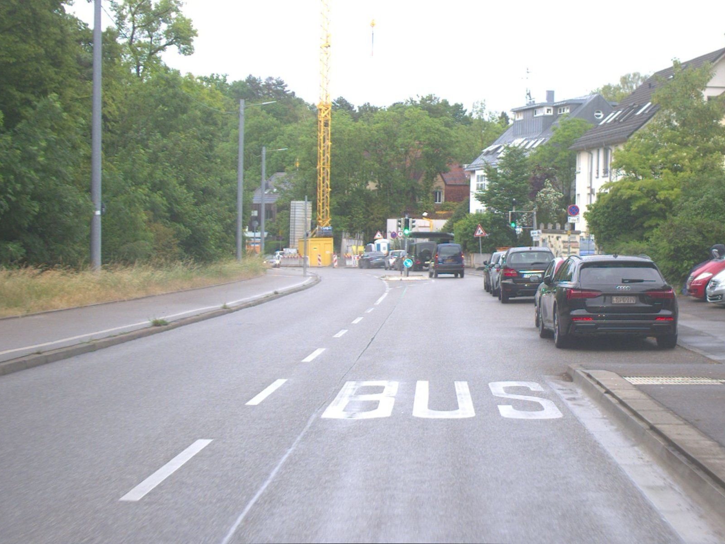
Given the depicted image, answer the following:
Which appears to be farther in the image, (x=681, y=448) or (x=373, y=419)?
(x=373, y=419)

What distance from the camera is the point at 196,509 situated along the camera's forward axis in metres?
9.02

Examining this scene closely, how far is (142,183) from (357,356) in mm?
38399

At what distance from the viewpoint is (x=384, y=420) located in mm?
14137

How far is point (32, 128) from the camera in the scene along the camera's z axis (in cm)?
4348

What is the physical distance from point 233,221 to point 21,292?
127ft

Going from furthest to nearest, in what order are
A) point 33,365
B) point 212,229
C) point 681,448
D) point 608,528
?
1. point 212,229
2. point 33,365
3. point 681,448
4. point 608,528

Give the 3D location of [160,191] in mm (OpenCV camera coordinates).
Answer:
(-6981, -2754, 53717)

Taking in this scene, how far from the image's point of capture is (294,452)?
1169 cm

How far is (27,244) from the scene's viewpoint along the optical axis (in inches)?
1616

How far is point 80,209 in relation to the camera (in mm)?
41528

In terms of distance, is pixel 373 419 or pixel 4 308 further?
pixel 4 308

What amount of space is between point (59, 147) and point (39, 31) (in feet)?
14.2

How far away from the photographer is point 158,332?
2821 cm

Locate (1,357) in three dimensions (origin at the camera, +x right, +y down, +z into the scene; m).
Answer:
(-4.64, 1.08, 19.95)

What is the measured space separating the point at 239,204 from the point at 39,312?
154 feet

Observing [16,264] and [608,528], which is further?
[16,264]

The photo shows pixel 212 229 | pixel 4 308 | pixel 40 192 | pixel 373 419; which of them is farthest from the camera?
pixel 212 229

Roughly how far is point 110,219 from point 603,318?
887 inches

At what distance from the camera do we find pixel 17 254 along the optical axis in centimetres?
4074

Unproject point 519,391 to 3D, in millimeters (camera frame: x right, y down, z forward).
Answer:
(1717, 1306, 17019)

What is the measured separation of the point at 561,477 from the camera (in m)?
10.5

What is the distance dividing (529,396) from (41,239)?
27.3m
